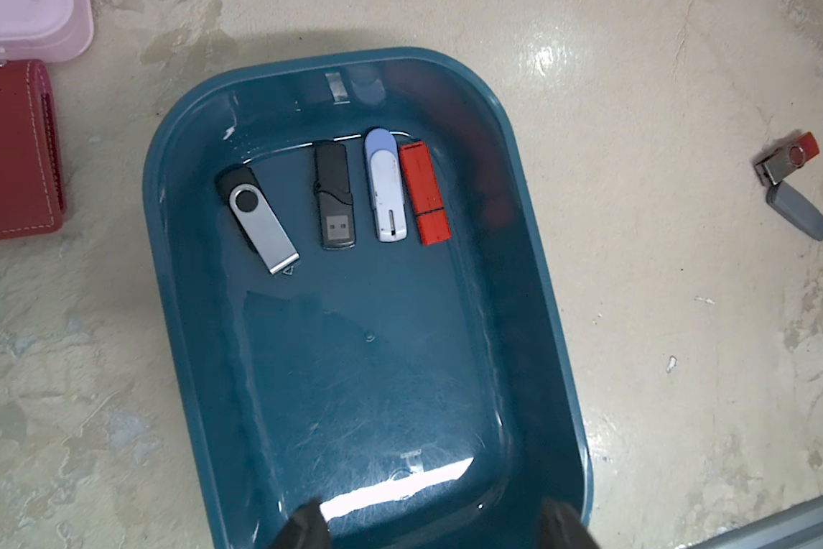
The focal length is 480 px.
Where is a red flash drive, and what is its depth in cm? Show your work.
Location: (414, 155)
Opposite edges: (410, 144), (437, 242)
Apparent size = sqrt((437 - 410)^2 + (242 - 144)^2) = 102 px
True size ≈ 5.5 cm
Depth = focal length * true size / apparent size = 480 * 5.5 / 102 = 25.9 cm
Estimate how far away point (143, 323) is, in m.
0.243
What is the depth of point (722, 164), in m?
0.348
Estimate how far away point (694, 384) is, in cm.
32.4
